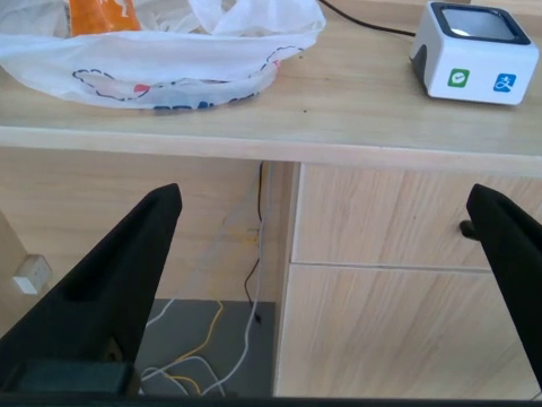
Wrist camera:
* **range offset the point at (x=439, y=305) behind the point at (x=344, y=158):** 5.3 inches
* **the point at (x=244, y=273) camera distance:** 43.1 inches
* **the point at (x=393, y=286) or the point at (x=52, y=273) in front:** the point at (x=393, y=286)
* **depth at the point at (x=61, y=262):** 46.3 inches
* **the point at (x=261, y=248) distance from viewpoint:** 40.0 inches
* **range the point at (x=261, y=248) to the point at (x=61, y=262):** 25.3 inches
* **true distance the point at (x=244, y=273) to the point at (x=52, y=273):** 24.8 inches
